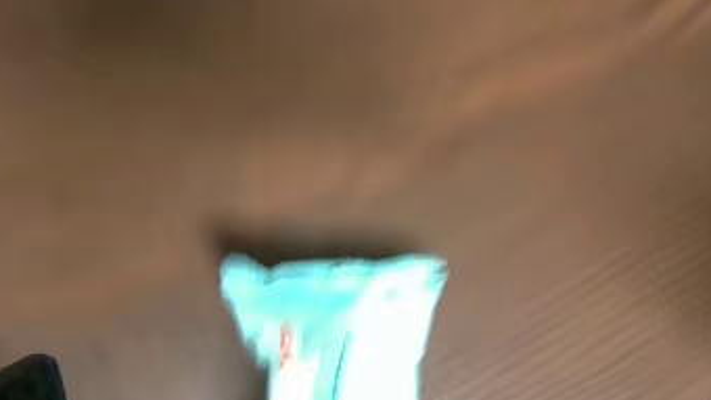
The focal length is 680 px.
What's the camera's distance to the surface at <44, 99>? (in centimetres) The distance from the camera to the surface at <44, 99> is 24.8 centimetres.
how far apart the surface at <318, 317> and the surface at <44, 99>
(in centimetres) The distance from the surface at <318, 317> to the surface at <44, 99> is 12.6 centimetres.
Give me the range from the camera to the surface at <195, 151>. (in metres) The surface at <195, 151> lies at roughly 0.257 metres from the camera.
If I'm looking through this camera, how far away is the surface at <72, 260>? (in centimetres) The camera is separated from the surface at <72, 260> by 24.5 centimetres.
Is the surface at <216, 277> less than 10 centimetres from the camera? No
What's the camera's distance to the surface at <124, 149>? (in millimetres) The surface at <124, 149> appears at a camera distance of 252 millimetres.
